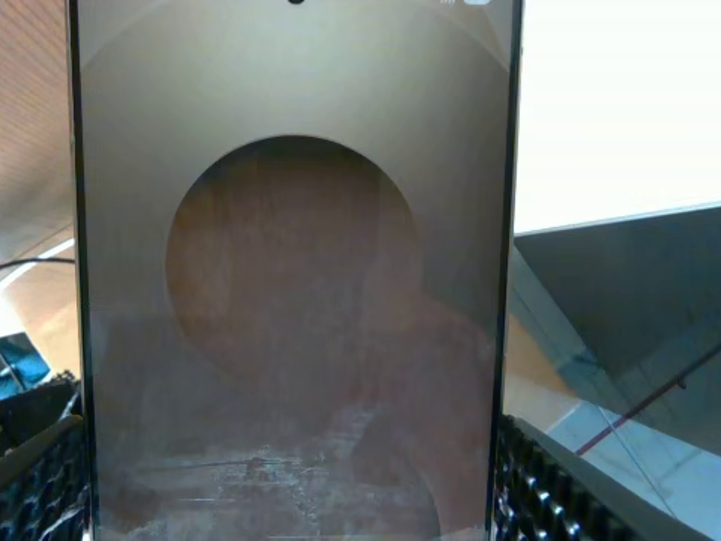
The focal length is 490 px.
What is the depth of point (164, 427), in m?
0.091
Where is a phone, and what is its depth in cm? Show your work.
Position in the image: (295, 125)
Edge pixels: (78, 269), (505, 269)
Size in the image = 505 - 78 = 427 px
Actual size ~ 7.8 cm
Depth = focal length * actual size / size in the image = 490 * 7.8 / 427 = 9.0 cm
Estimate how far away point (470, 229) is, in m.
0.090
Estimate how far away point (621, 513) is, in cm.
6.1
